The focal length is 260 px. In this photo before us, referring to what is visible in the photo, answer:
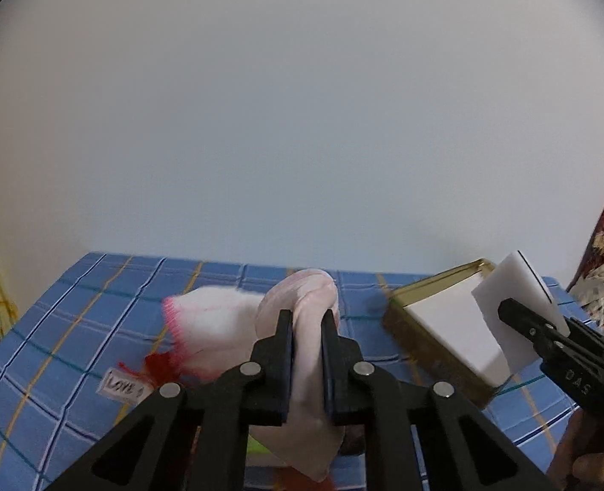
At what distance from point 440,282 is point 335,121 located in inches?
11.68

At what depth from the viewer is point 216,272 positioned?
41.2cm

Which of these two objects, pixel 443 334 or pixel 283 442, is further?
pixel 443 334

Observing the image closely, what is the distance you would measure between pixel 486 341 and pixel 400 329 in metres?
0.152

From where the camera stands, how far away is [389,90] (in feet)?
1.048

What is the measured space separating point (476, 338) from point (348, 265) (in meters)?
0.245

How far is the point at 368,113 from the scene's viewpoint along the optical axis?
0.337 m

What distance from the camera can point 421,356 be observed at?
25.1cm

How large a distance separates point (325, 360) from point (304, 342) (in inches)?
0.59

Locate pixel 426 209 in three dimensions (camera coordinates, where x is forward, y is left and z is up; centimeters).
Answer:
(40.0, -20.8, 6.0)

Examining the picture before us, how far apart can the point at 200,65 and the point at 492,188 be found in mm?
530

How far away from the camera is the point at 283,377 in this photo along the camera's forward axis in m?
0.074

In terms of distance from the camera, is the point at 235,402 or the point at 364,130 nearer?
the point at 235,402

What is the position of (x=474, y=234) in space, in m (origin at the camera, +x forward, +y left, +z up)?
(0.419, -0.326, 0.022)

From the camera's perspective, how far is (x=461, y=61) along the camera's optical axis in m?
0.281

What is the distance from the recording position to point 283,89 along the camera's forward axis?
0.323 metres

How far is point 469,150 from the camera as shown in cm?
35.2

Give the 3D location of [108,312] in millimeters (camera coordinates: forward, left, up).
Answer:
(295, 281, -96)

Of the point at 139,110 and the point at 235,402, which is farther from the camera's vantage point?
the point at 139,110

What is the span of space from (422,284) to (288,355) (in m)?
0.318

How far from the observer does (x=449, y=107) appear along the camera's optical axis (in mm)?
322

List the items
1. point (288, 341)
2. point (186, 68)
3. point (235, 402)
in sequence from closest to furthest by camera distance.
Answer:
point (235, 402) < point (288, 341) < point (186, 68)

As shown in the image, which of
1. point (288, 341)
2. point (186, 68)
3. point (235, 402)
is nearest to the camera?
point (235, 402)
